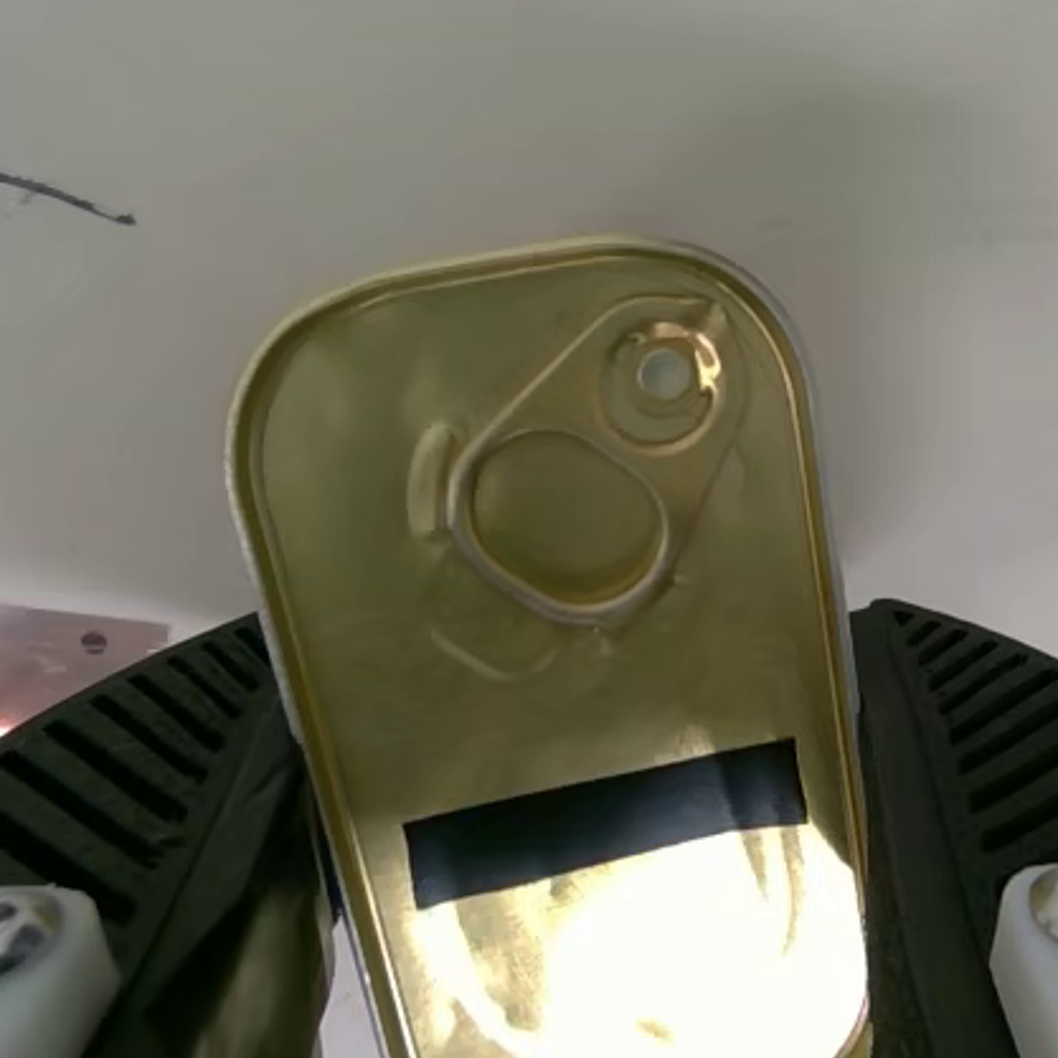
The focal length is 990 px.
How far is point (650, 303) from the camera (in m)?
0.096
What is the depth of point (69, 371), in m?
0.126
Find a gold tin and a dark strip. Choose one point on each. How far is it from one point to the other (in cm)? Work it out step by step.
Gold tin: at (561, 701), depth ~ 9.9 cm
Dark strip: at (597, 823), depth ~ 10.1 cm
Offset across the image ~ 1.3 cm
Depth offset = 10.1 - 9.9 = 0.2 cm
Distance = sqrt(offset across the image**2 + depth offset**2) = sqrt(1.3**2 + 0.2**2) = 1.3 cm
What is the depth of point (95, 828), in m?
0.083
